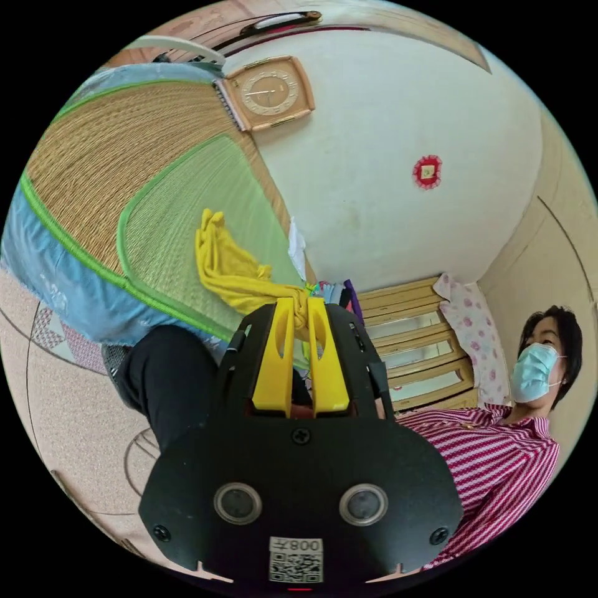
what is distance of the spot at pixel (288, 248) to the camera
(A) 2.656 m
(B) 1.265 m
(B)
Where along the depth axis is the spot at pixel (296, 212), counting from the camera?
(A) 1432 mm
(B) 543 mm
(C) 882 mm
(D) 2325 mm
(A)
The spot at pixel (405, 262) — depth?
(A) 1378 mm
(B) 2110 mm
(B)
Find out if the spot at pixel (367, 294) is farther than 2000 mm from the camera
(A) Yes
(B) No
(A)
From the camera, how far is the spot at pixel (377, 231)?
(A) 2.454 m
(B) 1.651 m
(B)
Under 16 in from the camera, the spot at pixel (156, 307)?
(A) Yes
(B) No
(A)
